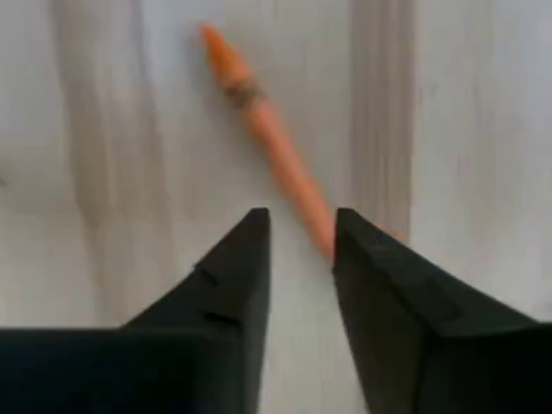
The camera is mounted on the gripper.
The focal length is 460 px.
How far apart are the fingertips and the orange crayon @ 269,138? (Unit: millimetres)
approx. 36 millimetres
